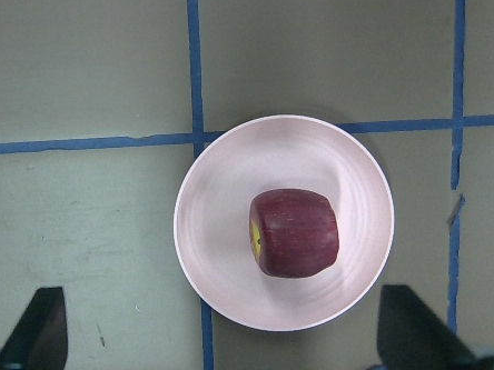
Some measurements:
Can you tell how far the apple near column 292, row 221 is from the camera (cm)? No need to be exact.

41 cm

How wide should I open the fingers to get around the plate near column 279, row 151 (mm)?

196 mm

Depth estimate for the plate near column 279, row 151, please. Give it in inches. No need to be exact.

19 in

